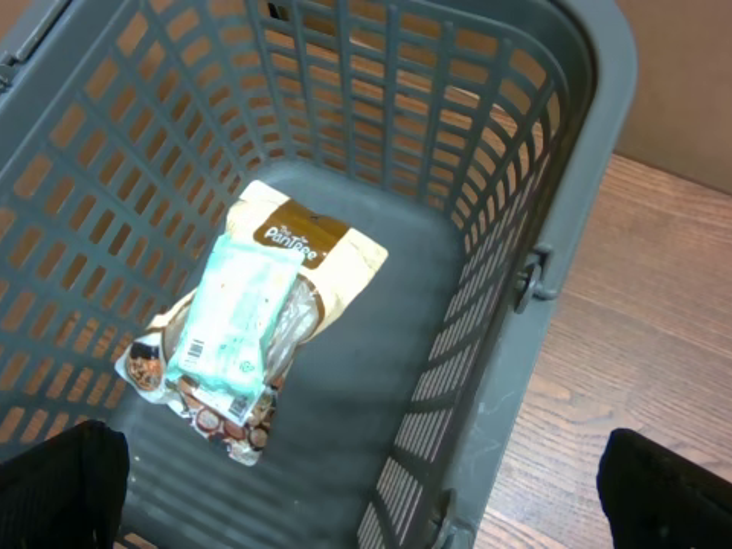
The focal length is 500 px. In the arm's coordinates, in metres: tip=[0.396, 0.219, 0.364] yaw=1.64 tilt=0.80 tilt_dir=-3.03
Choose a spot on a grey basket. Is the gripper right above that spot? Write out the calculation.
Grey basket: at (424, 113)
Spot straight below the gripper: (373, 453)
Offset right in the picture ≈ 0.039 m
Offset up in the picture ≈ 0.232 m
Picture right, in the arm's axes = (cos(yaw), sin(yaw)) = (cos(1.64), sin(1.64)) = (-0.069, 0.998)
Picture up, in the arm's axes = (-sin(yaw), cos(yaw)) = (-0.998, -0.069)
Move = offset right × picture right + offset up × picture up = 0.039 × (-0.069, 0.998) + 0.232 × (-0.998, -0.069) = (-0.234, 0.023) m
New position = tip + move = (0.396, 0.219) + (-0.234, 0.023) = (0.162, 0.242) m
Length of the move = √((-0.234)² + 0.023²) = 0.235 m
Lined up (within 0.02 m)? 0.235 ≥ 0.02, so no
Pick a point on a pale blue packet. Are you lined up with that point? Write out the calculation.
Pale blue packet: at (252, 269)
Spot straight below the gripper: (373, 453)
Offset right in the picture ≈ -0.101 m
Offset up in the picture ≈ 0.145 m
Picture right, in the arm's axes = (cos(yaw), sin(yaw)) = (cos(1.64), sin(1.64)) = (-0.069, 0.998)
Picture up, in the arm's axes = (-sin(yaw), cos(yaw)) = (-0.998, -0.069)
Move = offset right × picture right + offset up × picture up = -0.101 × (-0.069, 0.998) + 0.145 × (-0.998, -0.069) = (-0.138, -0.111) m
New position = tip + move = (0.396, 0.219) + (-0.138, -0.111) = (0.258, 0.108) m
Length of the move = √((-0.138)² + (-0.111)²) = 0.177 m
Lined up (within 0.02 m)? 0.177 ≥ 0.02, so no
